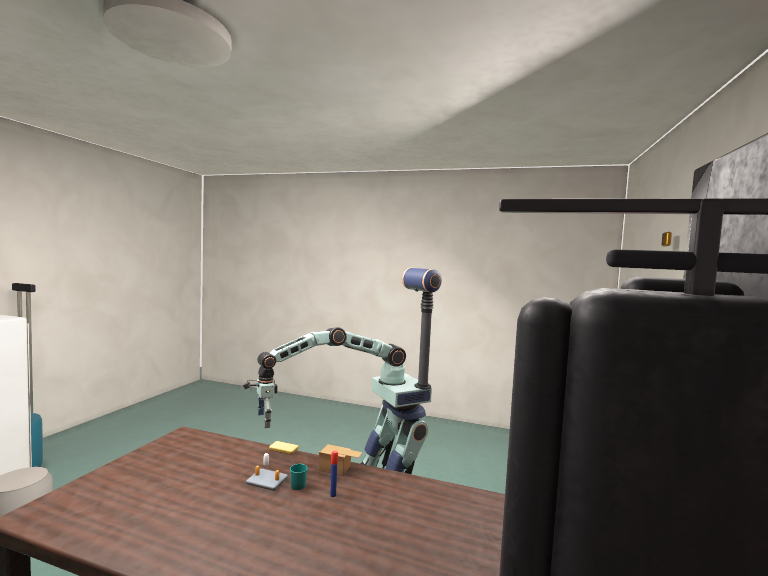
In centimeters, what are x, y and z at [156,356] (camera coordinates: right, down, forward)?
(-260.4, 78.4, 451.6)

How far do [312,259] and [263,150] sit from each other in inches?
54.00

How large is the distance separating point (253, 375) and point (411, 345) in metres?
2.099

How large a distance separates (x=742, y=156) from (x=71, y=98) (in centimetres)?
362.8

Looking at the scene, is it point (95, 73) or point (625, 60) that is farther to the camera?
point (95, 73)

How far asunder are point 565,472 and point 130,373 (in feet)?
15.048

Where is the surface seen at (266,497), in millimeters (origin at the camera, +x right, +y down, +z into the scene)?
(-462, 824, 1552)

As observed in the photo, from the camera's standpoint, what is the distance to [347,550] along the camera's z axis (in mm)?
1290

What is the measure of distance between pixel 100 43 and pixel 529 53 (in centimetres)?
200.2

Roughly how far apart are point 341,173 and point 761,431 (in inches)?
165.36

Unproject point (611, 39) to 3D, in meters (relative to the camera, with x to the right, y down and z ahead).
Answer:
(0.949, -1.037, 1.646)

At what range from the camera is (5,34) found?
1.822 meters

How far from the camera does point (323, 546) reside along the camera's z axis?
1.303 meters

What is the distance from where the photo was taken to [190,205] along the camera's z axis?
15.910 feet

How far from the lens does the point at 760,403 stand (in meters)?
0.736

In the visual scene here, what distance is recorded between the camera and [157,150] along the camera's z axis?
3.847 metres

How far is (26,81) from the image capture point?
234.2 centimetres

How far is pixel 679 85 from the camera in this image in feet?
6.645

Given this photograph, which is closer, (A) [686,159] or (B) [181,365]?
(A) [686,159]

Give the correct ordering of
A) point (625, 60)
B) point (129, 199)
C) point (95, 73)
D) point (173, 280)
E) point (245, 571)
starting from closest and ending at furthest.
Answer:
point (245, 571)
point (625, 60)
point (95, 73)
point (129, 199)
point (173, 280)

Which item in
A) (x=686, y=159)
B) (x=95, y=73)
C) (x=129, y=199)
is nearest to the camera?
(x=95, y=73)

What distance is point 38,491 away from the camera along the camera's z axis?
2.242m

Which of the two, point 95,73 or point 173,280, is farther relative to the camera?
point 173,280
